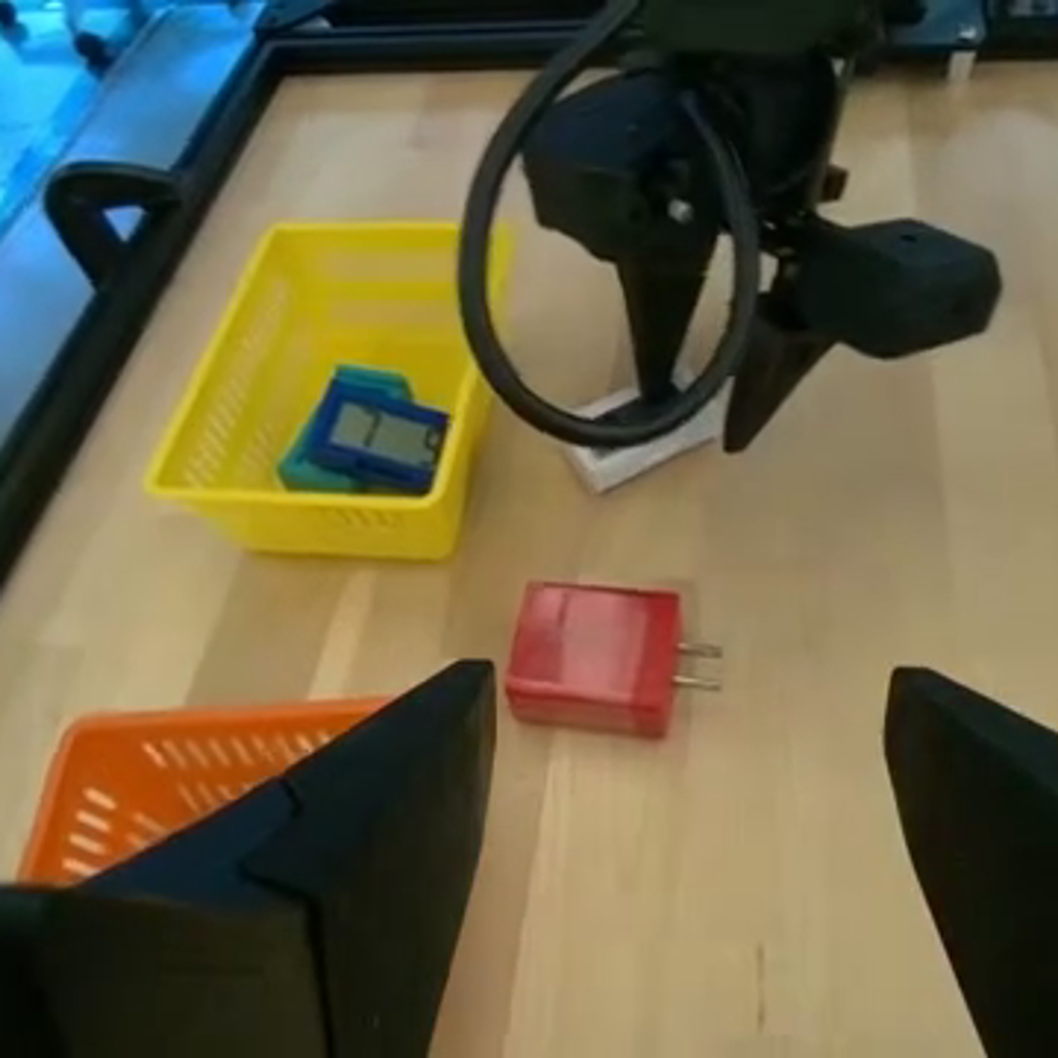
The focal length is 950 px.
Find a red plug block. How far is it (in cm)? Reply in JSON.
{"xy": [598, 653], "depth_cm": 32.2}
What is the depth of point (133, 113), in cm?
220.4
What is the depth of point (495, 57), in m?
0.583
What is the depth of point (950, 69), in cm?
53.3
